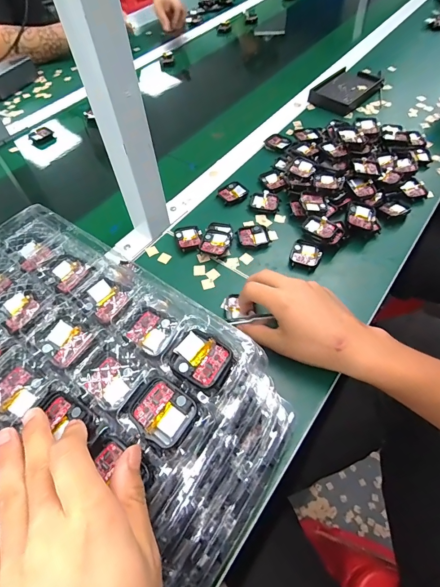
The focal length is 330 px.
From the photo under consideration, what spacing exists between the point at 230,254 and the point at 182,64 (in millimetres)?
798

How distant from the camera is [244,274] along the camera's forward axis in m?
0.444

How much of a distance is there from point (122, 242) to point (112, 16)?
26.6cm

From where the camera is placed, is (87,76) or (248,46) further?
(248,46)

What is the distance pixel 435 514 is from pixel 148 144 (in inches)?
22.70

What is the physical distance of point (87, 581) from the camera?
0.154 metres

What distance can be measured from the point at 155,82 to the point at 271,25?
0.484 m

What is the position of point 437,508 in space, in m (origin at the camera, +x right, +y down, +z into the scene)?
(0.272, 0.267, 0.435)

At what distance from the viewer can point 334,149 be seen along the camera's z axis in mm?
521

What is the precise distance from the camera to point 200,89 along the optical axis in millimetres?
1356

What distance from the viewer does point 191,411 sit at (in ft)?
0.779

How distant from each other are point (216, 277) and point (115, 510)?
0.301 metres

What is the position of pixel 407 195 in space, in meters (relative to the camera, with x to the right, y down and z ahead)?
(0.289, -0.152, 0.512)

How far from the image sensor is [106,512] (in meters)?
0.174

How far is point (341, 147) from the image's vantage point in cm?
51.5

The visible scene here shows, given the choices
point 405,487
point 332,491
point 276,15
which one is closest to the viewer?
point 405,487

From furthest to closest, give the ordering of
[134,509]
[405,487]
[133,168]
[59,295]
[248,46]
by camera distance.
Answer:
[248,46], [405,487], [133,168], [59,295], [134,509]

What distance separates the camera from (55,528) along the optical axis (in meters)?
0.167

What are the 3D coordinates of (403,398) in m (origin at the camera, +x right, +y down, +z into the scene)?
(0.177, 0.100, 0.330)

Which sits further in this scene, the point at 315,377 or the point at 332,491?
the point at 332,491

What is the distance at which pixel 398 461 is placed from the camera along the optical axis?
0.470 metres

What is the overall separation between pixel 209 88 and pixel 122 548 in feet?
5.183

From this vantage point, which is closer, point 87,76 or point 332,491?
point 87,76
